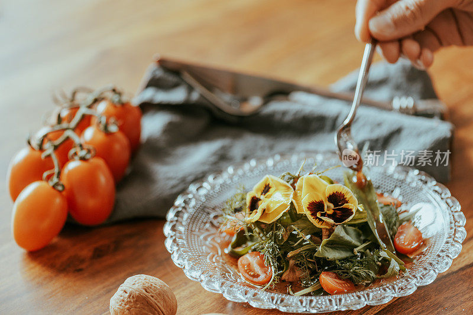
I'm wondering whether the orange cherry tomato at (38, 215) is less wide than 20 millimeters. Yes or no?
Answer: no
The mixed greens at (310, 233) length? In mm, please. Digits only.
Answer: 125
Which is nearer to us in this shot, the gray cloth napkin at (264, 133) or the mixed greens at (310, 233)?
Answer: mixed greens
